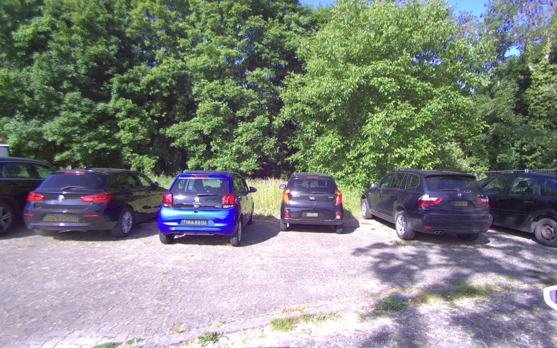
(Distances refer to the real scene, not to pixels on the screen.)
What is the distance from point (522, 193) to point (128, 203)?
31.5 feet

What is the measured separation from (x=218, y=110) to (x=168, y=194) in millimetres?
13181

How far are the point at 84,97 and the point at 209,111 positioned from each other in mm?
7377

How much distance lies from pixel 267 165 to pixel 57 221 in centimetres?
2103

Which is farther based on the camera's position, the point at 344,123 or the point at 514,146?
the point at 514,146

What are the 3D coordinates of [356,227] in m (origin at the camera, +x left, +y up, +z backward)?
(-2.06, -1.35, -7.73)

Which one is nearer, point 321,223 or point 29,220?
point 29,220

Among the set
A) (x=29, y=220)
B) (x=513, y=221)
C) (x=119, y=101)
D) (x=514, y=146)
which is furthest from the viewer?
(x=514, y=146)

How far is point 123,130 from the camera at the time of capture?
59.4 ft

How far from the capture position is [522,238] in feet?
23.0

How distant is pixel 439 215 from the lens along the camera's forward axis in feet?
20.0

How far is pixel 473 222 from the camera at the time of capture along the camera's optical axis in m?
6.01

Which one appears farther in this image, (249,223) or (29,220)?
(249,223)

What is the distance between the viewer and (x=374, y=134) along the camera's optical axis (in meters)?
12.7

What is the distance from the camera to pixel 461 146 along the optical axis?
26721 mm

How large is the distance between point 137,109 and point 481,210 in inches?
751

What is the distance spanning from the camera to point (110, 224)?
19.2 feet

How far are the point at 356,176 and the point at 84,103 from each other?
1646 centimetres

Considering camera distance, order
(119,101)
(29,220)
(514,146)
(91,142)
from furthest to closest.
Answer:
(514,146)
(119,101)
(91,142)
(29,220)

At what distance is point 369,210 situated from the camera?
9.26 meters

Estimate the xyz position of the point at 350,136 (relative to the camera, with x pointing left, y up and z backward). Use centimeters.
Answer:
(-365, 198, -1492)

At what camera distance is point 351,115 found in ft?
51.8

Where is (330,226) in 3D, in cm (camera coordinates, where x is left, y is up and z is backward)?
(-135, -132, -772)
